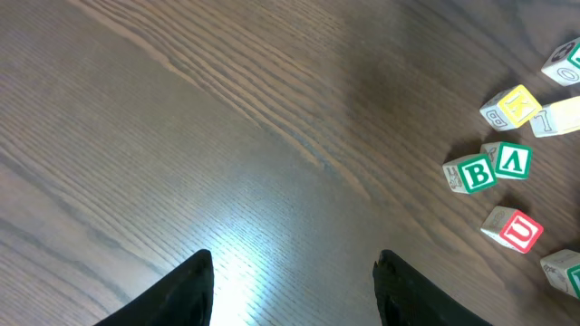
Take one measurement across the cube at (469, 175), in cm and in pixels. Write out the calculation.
Physical size: about 3.4 cm
Edges: (463, 156), (475, 191)
Size in the image = sqrt((475 - 463)^2 + (191 - 156)^2) = 37 px
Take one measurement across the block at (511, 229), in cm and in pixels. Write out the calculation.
Physical size: about 3.4 cm
Edges: (501, 244), (522, 213)
Size in the image = sqrt((522 - 501)^2 + (244 - 213)^2) = 37 px
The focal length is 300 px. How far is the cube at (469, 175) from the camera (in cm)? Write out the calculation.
Distance from the camera = focal length * physical size / size in the image = 300 * 3.4 / 37 = 27.6 cm
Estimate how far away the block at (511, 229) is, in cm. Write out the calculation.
Distance from the camera = focal length * physical size / size in the image = 300 * 3.4 / 37 = 27.6 cm
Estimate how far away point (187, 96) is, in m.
0.319
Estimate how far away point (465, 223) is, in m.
0.300
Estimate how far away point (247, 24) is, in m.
0.317
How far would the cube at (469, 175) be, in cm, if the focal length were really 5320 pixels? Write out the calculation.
Distance from the camera = focal length * physical size / size in the image = 5320 * 3.4 / 37 = 488.9 cm
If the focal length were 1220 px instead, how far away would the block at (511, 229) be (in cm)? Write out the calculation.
Distance from the camera = focal length * physical size / size in the image = 1220 * 3.4 / 37 = 112.1 cm
